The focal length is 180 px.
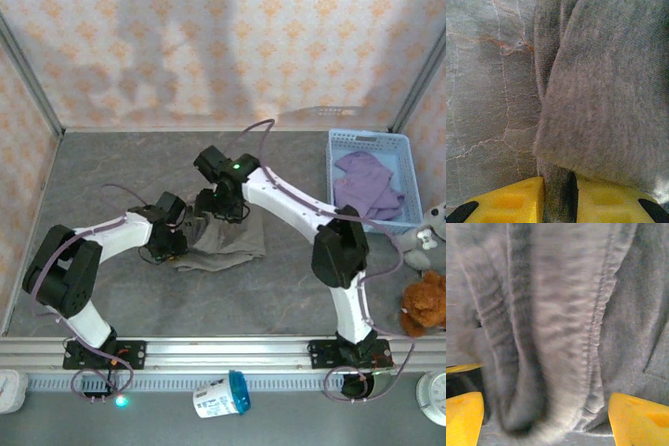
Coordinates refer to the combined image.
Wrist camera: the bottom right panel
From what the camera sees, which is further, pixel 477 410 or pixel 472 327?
pixel 472 327

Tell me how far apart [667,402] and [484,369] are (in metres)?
0.158

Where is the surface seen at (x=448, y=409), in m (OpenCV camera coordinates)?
(-0.044, 0.030, 0.070)

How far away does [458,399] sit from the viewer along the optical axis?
0.259 ft

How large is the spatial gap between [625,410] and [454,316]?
220mm

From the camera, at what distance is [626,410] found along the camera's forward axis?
77 millimetres

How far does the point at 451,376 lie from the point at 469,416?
100 millimetres

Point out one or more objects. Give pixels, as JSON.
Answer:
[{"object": "olive-grey garment", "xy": [554, 339]}]

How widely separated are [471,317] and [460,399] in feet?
0.523

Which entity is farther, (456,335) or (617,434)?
(456,335)

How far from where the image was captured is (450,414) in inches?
2.58

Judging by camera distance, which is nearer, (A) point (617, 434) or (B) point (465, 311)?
(A) point (617, 434)

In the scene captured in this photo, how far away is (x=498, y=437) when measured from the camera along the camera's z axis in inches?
10.73

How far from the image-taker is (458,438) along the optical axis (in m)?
0.067

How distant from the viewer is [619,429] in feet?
0.276

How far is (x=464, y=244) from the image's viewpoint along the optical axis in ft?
0.621

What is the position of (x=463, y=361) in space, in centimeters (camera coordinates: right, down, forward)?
(-12.8, 3.6, 23.9)

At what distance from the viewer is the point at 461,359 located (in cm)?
24.0
